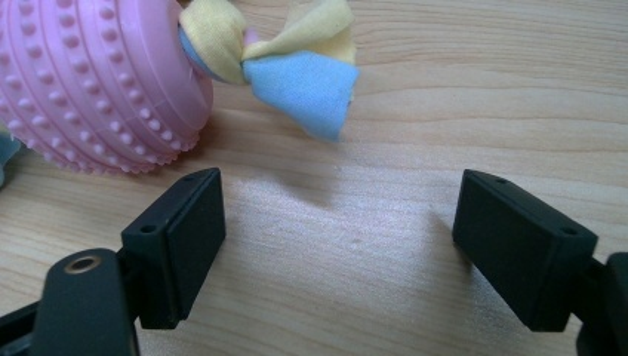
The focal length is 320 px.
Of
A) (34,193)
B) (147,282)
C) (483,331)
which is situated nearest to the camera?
(147,282)

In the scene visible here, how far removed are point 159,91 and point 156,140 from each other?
1.3cm

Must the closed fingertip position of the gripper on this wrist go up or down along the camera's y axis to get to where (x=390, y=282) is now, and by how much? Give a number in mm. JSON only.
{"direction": "down", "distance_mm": 22}

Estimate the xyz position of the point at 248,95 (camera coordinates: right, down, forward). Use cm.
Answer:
(-2.6, -3.3, 12.8)

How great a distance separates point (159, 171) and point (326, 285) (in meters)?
0.07

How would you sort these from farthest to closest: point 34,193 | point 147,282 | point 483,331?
point 34,193 → point 483,331 → point 147,282

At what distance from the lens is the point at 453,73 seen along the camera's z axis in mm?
132

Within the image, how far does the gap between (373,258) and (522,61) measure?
0.11m

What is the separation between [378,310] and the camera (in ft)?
0.29

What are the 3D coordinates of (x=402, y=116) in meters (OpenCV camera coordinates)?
(0.034, -0.024, 0.121)

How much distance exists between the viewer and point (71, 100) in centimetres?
7.1

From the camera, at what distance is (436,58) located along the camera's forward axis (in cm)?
13.6

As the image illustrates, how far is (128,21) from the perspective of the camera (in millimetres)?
72

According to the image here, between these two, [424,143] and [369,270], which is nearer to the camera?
[369,270]

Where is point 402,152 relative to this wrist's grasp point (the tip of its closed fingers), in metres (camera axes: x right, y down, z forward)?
(0.022, -0.018, 0.001)

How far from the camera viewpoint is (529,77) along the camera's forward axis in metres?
0.13

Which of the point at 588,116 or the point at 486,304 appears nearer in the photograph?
the point at 486,304

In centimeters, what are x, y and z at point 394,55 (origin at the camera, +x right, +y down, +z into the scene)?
(3.5, -5.3, 13.7)

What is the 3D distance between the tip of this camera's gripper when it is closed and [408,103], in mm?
48

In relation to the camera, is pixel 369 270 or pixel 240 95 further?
pixel 240 95

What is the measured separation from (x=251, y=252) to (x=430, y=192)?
0.06 meters

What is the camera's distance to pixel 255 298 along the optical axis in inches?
3.56

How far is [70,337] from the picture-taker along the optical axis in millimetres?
43

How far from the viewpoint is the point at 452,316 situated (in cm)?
8.7

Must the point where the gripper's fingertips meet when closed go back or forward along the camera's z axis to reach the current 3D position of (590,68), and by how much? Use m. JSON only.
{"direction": "forward", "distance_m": 0.021}

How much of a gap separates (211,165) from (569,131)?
131mm

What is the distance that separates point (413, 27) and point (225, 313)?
140 millimetres
